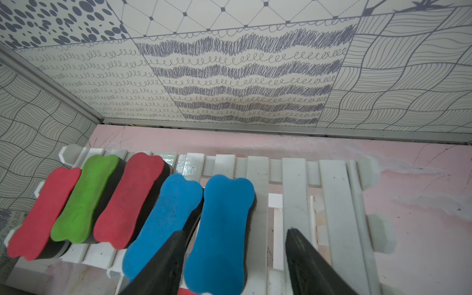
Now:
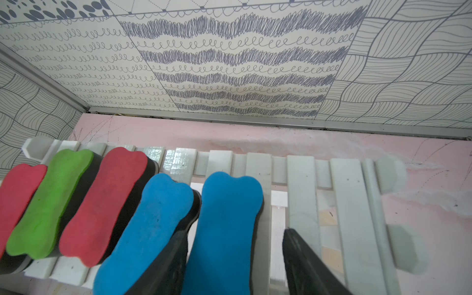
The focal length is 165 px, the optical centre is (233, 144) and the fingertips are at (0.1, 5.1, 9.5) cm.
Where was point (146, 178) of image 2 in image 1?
[163, 177]
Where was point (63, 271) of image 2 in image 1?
[94, 257]
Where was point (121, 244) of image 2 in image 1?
[144, 231]
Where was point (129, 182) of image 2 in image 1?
[149, 181]
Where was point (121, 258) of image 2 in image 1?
[144, 242]
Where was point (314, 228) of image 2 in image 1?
[305, 219]
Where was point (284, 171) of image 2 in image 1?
[280, 171]
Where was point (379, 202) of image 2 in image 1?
[360, 196]
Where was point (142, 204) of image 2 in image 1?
[160, 199]
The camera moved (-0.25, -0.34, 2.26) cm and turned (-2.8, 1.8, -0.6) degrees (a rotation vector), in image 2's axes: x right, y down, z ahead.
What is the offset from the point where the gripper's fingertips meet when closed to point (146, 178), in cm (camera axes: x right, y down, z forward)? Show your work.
Same point in image 1: (163, 177)
Lens distortion: small
Without the rotation = (163, 177) rotated by (2.8, -1.8, 0.6) degrees = (157, 168)
Parallax in x = 157 - 146 = 11 px
Pixels from centre = 157 - 233 = -76 px
Depth = (focal length · move right - pixels from centre · move ahead) / parallax = (165 · (-0.25) - (-76) · 2.26) / 11 = (-41.25 - (-171.76)) / 11 = 130.51 / 11 = 11.9 cm
Right of the camera ≈ -6.3 cm
Down from the camera ≈ 2.3 cm
From the fingertips = (right, down, depth) - fingertips = (-6.3, 2.3, 11.9) - (0.1, 5.1, 9.5) = (-6.4, -2.8, 2.4) cm
Between the fingers? no
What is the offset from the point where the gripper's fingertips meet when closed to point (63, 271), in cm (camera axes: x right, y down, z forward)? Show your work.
Same point in image 1: (94, 257)
Lens distortion: small
Without the rotation = (94, 257) rotated by (2.8, -1.8, 0.6) degrees = (88, 247)
Parallax in x = 88 - 63 = 25 px
Pixels from centre = 88 - 233 = -145 px
Depth = (focal length · move right - pixels from centre · move ahead) / parallax = (165 · (-0.25) - (-145) · 2.26) / 25 = (-41.25 - (-327.7)) / 25 = 286.45 / 25 = 11.5 cm
Right of the camera ≈ -11.8 cm
Down from the camera ≈ 8.3 cm
From the fingertips = (right, down, depth) - fingertips = (-11.8, 8.3, 11.5) - (0.1, 5.1, 9.5) = (-11.9, 3.2, 2.0) cm
Between the fingers? no
